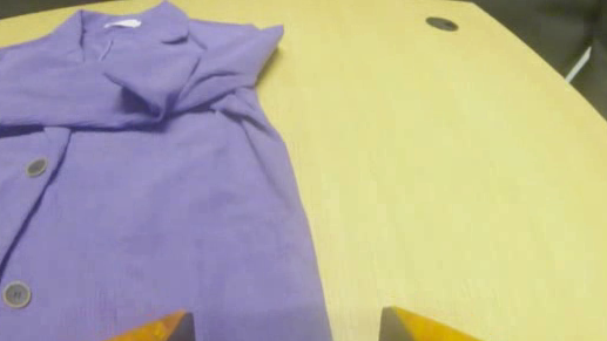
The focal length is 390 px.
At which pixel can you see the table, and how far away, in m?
(493, 184), 0.300 m

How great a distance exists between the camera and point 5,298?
0.600 feet

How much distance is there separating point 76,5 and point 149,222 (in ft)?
2.00

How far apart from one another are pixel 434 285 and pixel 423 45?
1.254ft

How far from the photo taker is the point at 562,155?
33.2 cm

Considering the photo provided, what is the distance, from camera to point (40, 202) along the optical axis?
0.24m

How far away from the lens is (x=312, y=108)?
0.36 m

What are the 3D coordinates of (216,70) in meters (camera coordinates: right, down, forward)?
(-0.083, -0.108, 0.343)

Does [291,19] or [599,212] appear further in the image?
[291,19]

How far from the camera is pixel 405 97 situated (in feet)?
1.25

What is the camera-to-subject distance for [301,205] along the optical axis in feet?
0.88

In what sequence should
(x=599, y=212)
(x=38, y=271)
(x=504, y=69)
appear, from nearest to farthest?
1. (x=38, y=271)
2. (x=599, y=212)
3. (x=504, y=69)

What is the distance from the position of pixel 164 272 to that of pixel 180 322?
0.10m

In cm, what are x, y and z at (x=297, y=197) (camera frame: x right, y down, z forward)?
(-0.4, 2.2, 27.4)

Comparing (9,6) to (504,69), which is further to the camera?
(9,6)

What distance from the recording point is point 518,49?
50.5cm

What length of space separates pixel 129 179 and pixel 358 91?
24.7cm

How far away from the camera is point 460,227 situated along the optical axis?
268 mm
